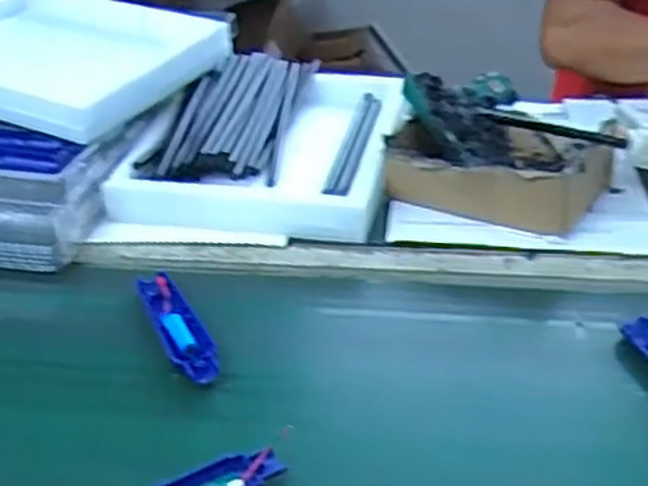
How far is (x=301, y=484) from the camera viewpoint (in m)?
0.61

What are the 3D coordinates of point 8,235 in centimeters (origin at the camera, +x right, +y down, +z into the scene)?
(-32.7, -0.8, 88.5)

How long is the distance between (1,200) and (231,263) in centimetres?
25.9

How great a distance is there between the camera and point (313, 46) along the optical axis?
239.1 cm

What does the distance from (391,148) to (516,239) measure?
0.17 meters

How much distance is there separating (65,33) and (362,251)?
546 mm

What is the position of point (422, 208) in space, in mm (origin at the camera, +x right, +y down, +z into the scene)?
(105, -37, 916)

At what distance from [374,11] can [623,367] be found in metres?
1.82

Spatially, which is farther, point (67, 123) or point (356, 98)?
point (356, 98)

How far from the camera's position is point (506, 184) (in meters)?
0.87

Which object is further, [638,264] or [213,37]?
[213,37]

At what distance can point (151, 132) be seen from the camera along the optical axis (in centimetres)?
102.2

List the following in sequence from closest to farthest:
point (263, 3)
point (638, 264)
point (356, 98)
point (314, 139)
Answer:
1. point (638, 264)
2. point (314, 139)
3. point (356, 98)
4. point (263, 3)

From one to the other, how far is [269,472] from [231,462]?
0.03 metres

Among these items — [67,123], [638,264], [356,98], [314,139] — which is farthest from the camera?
[356,98]

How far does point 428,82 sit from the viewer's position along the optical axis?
97.7 centimetres

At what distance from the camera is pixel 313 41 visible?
94.23 inches

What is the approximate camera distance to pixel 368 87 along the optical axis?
118.0 cm

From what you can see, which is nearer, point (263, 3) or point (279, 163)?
point (279, 163)

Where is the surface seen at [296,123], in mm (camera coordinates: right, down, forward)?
(-34, -145, 1049)

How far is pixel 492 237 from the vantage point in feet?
2.93

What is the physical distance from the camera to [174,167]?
0.95 m
